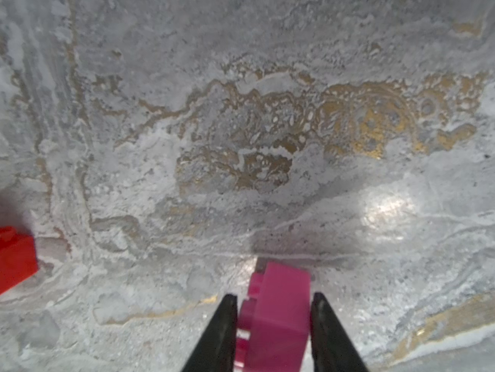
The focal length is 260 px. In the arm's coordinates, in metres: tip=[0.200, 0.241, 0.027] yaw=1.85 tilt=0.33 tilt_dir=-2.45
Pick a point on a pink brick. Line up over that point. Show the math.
Pink brick: at (277, 326)
Going straight down, the gripper lands at: (277, 309)
Offset right in the picture ≈ 0.001 m
Offset up in the picture ≈ 0.005 m, ignoring height (the point only appears below the landing spot because of the viewpoint)
Picture right, in the arm's axes = (cos(yaw), sin(yaw)) = (cos(1.85), sin(1.85)) = (-0.276, 0.961)
Picture up, in the arm's axes = (-sin(yaw), cos(yaw)) = (-0.961, -0.276)
Move = offset right × picture right + offset up × picture up = 0.001 × (-0.276, 0.961) + 0.005 × (-0.961, -0.276) = (-0.005, 0.000) m
New position = tip + move = (0.200, 0.241) + (-0.005, 0.000) = (0.195, 0.241) m
Length of the move = √((-0.005)² + 0.000²) = 0.005 m
Lined up before moving (within 0.02 m)? 0.005 < 0.02, so yes
